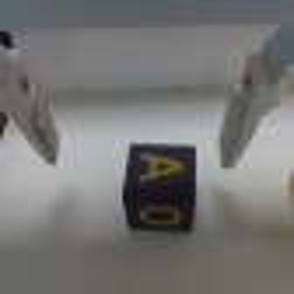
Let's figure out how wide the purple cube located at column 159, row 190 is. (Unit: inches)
1.3 in
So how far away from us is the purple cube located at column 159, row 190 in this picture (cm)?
17.7 cm
